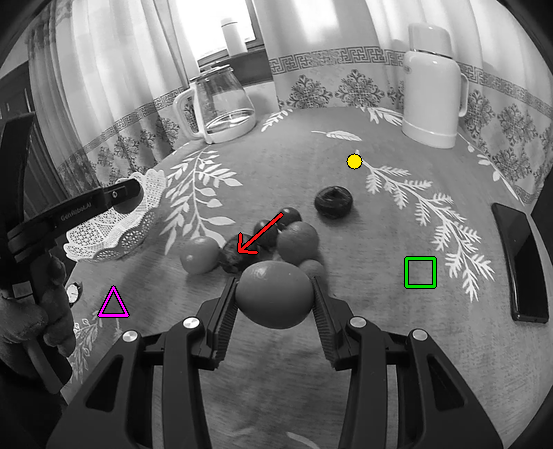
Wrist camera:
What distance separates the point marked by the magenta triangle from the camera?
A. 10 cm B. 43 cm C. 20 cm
C. 20 cm
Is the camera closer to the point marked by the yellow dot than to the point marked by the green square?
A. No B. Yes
A. No
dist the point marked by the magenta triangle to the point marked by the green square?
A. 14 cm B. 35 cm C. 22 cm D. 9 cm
B. 35 cm
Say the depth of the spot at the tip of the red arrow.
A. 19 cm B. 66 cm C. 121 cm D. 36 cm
A. 19 cm
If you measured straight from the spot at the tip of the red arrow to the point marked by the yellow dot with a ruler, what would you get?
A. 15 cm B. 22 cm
B. 22 cm
